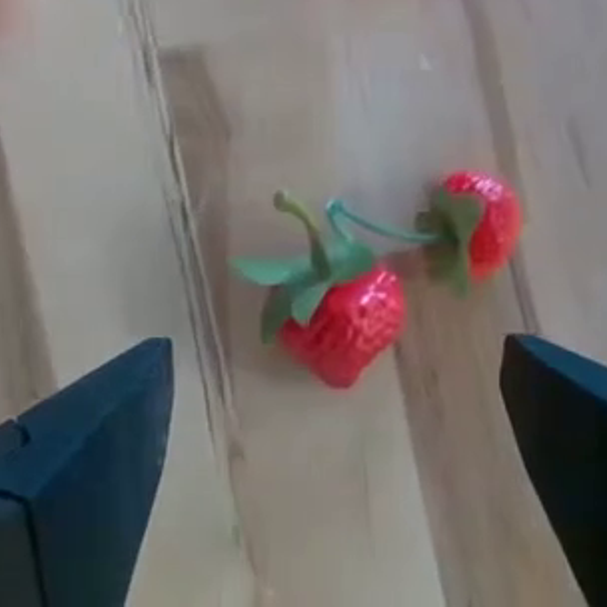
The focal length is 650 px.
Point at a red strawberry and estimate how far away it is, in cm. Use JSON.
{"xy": [472, 216], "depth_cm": 15.0}
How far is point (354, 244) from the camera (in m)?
0.147
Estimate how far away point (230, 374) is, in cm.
16.7
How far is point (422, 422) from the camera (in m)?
0.171
